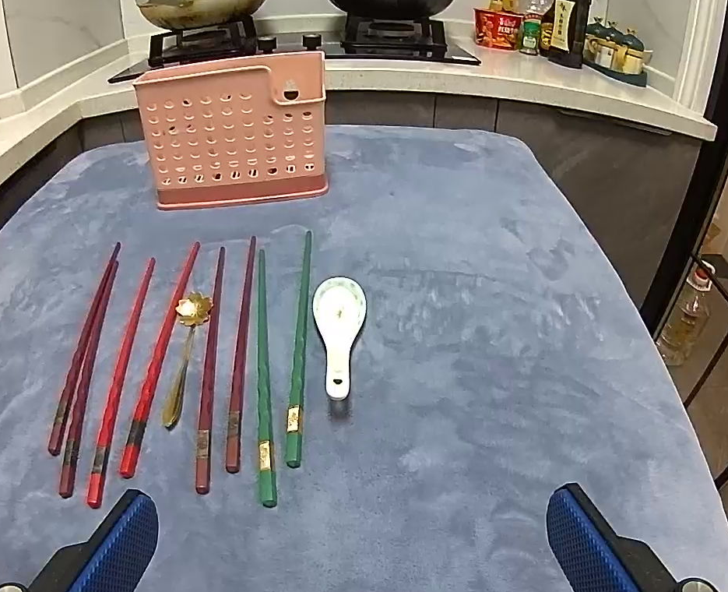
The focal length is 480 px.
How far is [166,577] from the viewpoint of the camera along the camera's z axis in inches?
7.78

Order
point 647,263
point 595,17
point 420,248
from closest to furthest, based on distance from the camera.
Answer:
1. point 420,248
2. point 647,263
3. point 595,17

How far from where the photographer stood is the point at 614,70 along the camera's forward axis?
1032 millimetres

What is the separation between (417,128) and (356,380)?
48.1cm

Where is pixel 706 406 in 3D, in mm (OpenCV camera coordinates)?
(1147, 324, 1283)

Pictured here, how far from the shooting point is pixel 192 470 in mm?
251

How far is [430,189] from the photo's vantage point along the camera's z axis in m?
0.520

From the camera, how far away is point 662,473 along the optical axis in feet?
0.811

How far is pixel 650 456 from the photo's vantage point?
0.258 m

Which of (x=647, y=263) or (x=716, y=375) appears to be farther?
(x=716, y=375)

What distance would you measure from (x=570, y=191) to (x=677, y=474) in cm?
82.3

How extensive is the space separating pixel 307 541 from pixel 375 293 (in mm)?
203

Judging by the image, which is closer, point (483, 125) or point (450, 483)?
point (450, 483)

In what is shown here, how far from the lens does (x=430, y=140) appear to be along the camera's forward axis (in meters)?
0.638

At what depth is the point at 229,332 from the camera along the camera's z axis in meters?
0.340

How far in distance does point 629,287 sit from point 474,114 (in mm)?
634

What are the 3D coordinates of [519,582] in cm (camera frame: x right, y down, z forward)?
(7.9, 13.9, 20.0)

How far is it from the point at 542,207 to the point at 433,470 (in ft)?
1.167

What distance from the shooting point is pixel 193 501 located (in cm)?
23.5

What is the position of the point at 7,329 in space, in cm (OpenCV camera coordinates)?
(-31.5, 1.9, 34.2)

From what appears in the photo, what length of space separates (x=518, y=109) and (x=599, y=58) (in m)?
0.517

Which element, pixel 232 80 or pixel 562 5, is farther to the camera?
pixel 562 5

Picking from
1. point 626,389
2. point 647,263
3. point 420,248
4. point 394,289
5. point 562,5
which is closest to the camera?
point 626,389
